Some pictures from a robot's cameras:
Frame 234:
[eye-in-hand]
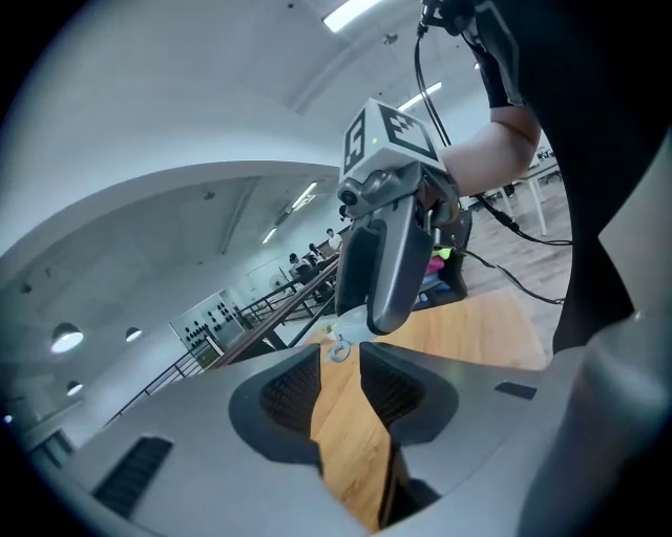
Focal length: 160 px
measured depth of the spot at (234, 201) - 336 centimetres
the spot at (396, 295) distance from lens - 9 centimetres
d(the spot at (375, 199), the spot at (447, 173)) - 7 centimetres
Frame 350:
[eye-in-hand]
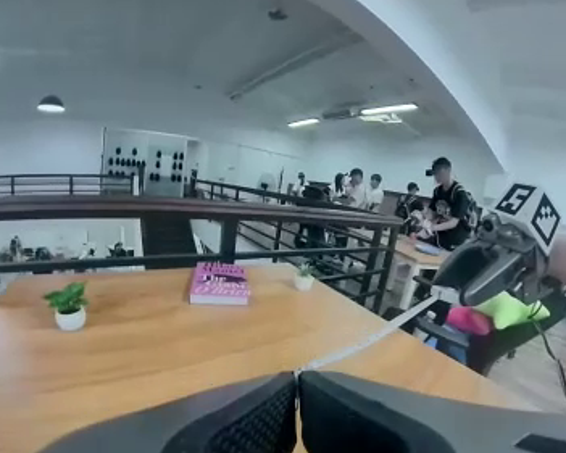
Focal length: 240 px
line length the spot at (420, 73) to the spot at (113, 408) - 232 centimetres
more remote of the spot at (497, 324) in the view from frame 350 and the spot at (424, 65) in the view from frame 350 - the spot at (424, 65) in the view from frame 350
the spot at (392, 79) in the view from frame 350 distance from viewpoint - 389 centimetres
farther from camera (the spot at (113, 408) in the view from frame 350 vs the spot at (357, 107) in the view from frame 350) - the spot at (357, 107) in the view from frame 350
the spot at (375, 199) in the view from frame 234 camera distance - 13 centimetres
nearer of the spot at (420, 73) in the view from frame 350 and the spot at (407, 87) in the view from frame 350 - the spot at (420, 73) in the view from frame 350
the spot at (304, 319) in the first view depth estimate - 333 centimetres
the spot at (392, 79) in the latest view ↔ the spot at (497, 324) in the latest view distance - 453 centimetres
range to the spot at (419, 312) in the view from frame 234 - 57 centimetres
